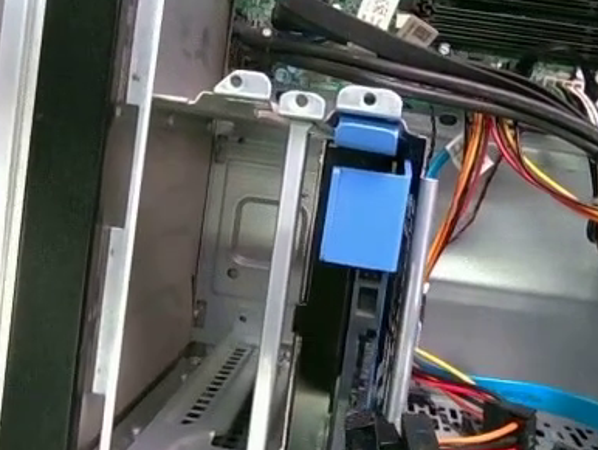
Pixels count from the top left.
Q: In this image, is the silver cage rails at pixel (278, 276) over 8 centimeters away from the camera? Write 1 for yes and 0 for no.
A: 1
Q: Tell me: pixel (490, 342) or the blue carrier at pixel (366, 216), which is nearer the camera? Reply in plain English.
A: Comparing how far pixel (490, 342) and the blue carrier at pixel (366, 216) are from the camera, the nearer is the blue carrier at pixel (366, 216).
Q: Which of pixel (538, 235) or pixel (487, 90) is the shorter distance from the camera? Reply in plain English.
A: The nearer to the camera, of pixel (538, 235) and pixel (487, 90), is pixel (487, 90).
Q: Guess how far pixel (304, 51) is from the lens. Reply in plain English.
A: The range from the camera to pixel (304, 51) is 24.2 centimeters.
Q: Tell me which of pixel (107, 359) and pixel (519, 65) is more distant from the lens. Reply in plain English.
A: Between pixel (107, 359) and pixel (519, 65), the more distant from the lens is pixel (519, 65).
Q: Guess how far pixel (279, 33) is from the lens. Reply in plain English.
A: In camera coordinates, pixel (279, 33) has a depth of 29.6 centimeters.
